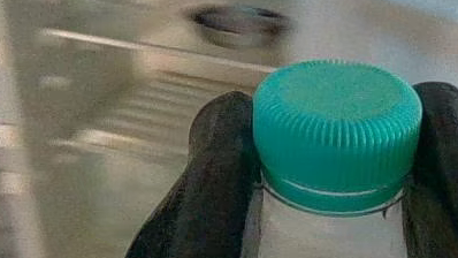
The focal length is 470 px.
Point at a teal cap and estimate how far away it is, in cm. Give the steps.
Location: (335, 131)
Opposite edges: (253, 129), (415, 147)
Size in pixels = sqrt((415 - 253)**2 + (147 - 129)**2) = 163 px
Real size ~ 2.7 cm
Depth = focal length * real size / size in pixels = 470 * 2.7 / 163 = 7.8 cm
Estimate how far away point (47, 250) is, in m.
0.686
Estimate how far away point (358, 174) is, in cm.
7.4
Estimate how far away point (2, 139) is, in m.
0.568
